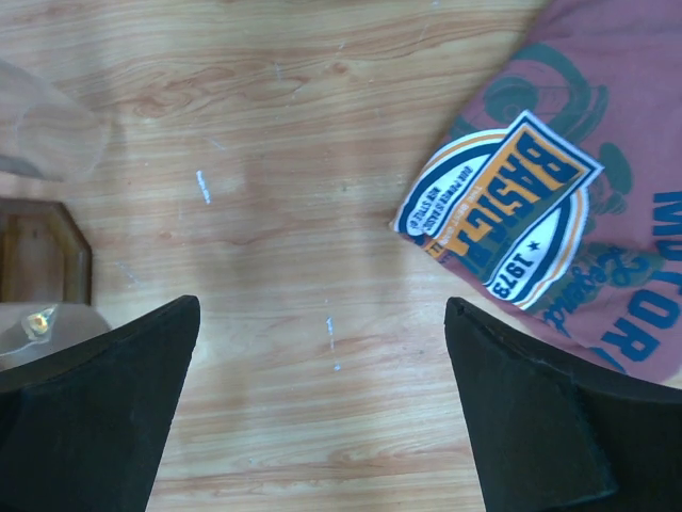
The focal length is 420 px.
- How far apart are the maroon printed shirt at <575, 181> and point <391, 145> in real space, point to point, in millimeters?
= 126
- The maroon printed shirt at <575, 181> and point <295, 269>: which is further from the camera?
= point <295, 269>
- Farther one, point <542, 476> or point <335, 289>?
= point <335, 289>
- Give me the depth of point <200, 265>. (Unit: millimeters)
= 319
